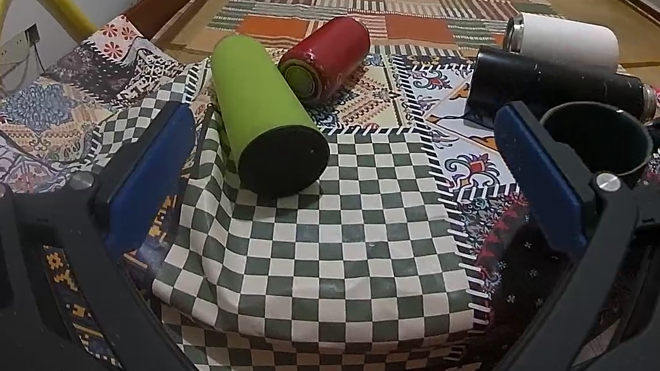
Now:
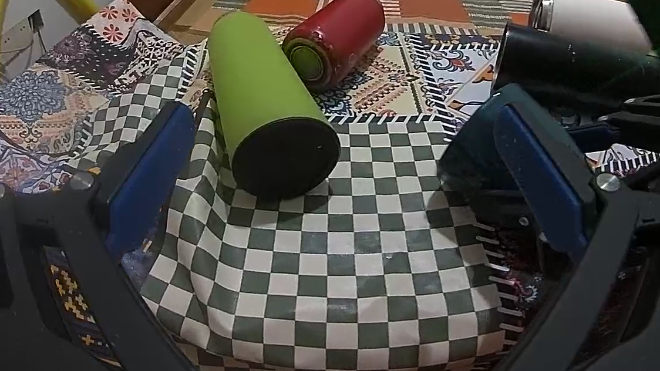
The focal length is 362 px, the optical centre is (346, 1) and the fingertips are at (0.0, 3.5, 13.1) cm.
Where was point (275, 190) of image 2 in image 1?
[274, 189]
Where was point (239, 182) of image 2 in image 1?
[243, 182]
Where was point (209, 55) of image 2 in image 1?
[212, 73]
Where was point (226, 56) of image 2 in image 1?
[227, 73]
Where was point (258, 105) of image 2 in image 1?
[258, 116]
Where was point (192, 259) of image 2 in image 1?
[204, 246]
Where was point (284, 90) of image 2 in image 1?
[281, 103]
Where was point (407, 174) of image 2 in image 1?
[387, 177]
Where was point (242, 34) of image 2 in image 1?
[241, 55]
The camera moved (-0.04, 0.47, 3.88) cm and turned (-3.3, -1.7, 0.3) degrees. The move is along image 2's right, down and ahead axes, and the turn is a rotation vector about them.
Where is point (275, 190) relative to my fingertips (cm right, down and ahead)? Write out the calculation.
In image 1: (274, 189)
Lens distortion: too large to triangulate
Estimated depth ~ 18.7 cm
Right of the camera ~ -4.1 cm
Down from the camera ~ 11.0 cm
Offset = (right, down, depth) - fingertips = (-4.1, 11.0, 18.7) - (0.0, 3.5, 13.1) = (-4.1, 7.5, 5.6) cm
Between the fingers? no
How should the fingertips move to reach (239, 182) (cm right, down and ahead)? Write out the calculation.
In image 1: (243, 182)
Lens distortion: too large to triangulate
Estimated depth ~ 17.6 cm
Right of the camera ~ -5.9 cm
Down from the camera ~ 10.1 cm
Offset = (right, down, depth) - fingertips = (-5.9, 10.1, 17.6) - (0.0, 3.5, 13.1) = (-5.9, 6.6, 4.5) cm
Between the fingers? no
